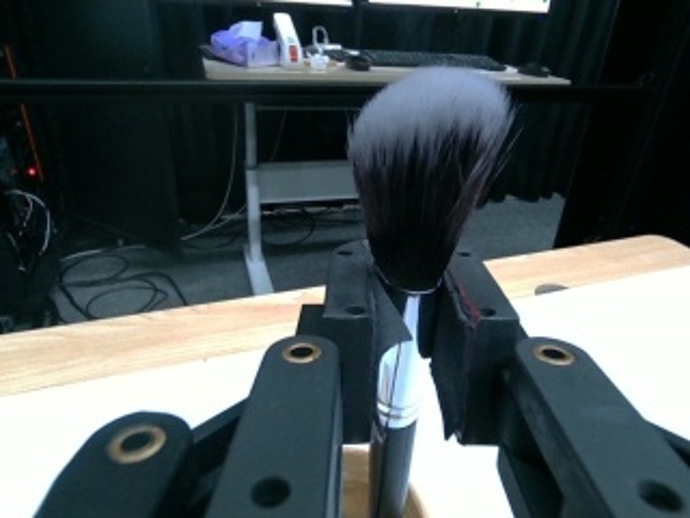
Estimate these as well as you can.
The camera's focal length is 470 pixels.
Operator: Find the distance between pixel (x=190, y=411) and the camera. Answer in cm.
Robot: 29.9
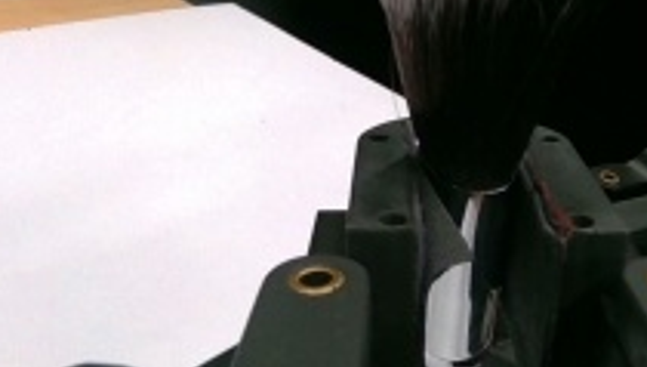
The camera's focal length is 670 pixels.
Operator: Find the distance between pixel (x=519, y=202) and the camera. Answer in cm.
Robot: 8.7
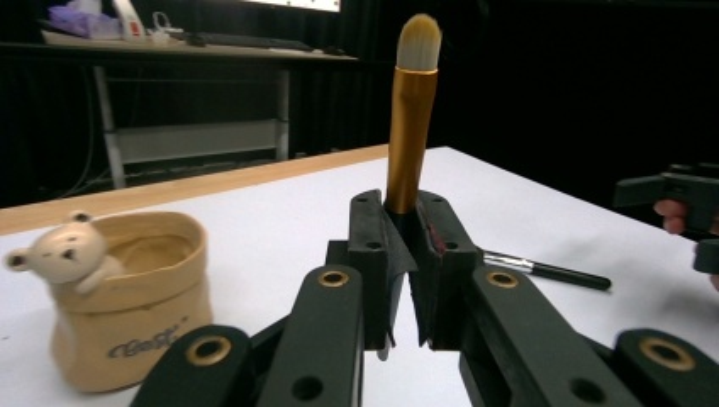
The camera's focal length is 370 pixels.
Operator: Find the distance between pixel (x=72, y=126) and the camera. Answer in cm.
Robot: 144.7
